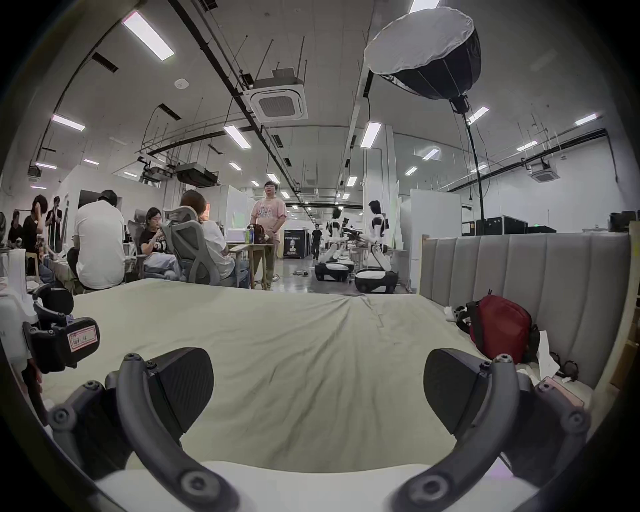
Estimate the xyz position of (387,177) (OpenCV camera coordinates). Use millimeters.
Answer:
(2217, -2605, 5663)

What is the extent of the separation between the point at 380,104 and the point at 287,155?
13.454 feet

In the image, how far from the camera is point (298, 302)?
3.019 ft

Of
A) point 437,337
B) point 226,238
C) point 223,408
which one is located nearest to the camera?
point 223,408

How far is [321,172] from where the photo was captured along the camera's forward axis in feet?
24.562

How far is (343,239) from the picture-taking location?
12.711 ft

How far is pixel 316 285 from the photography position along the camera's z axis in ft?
11.642

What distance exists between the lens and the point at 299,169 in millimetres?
7469

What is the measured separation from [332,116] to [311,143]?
1.641 metres

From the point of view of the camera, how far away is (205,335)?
0.488 meters

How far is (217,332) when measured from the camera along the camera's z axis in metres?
0.521

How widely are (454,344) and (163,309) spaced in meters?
1.104

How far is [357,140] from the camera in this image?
573.7 cm

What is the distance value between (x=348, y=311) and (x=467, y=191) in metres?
7.899

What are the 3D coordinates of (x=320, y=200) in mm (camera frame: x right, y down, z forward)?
(27, -2326, 7699)

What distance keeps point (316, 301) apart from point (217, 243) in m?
0.866

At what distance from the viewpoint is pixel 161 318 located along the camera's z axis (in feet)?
1.725

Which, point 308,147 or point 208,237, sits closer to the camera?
point 208,237

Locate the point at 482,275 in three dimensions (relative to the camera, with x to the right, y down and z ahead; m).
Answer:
(0.631, 0.076, 0.559)

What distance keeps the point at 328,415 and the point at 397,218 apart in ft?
12.916

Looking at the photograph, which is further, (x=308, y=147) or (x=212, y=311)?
(x=308, y=147)

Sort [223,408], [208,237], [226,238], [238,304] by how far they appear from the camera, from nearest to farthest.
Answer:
[223,408]
[238,304]
[208,237]
[226,238]

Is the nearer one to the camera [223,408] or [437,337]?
[223,408]
